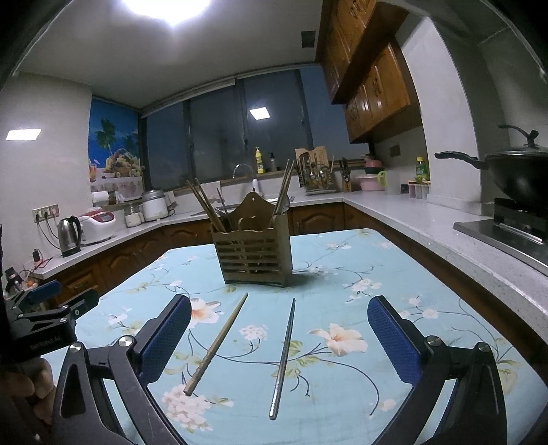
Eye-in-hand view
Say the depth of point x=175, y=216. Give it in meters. 1.859 m.
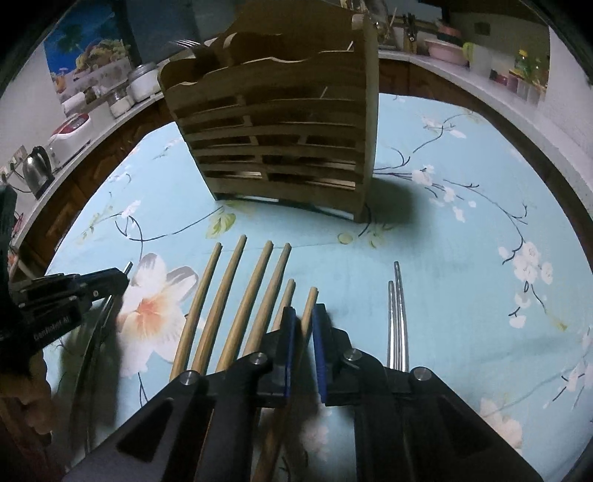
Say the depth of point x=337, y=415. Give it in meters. 0.092 m.
